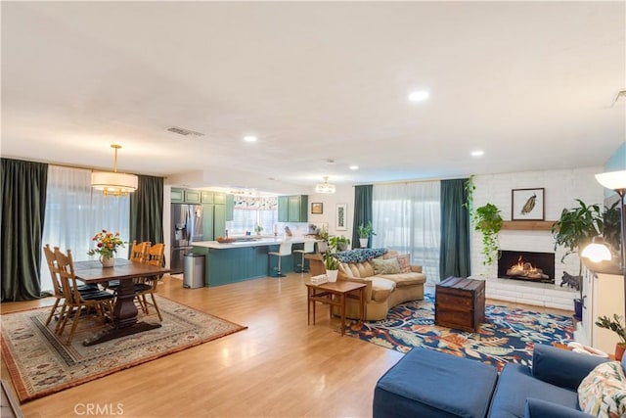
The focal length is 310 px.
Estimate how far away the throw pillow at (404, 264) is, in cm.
583.2
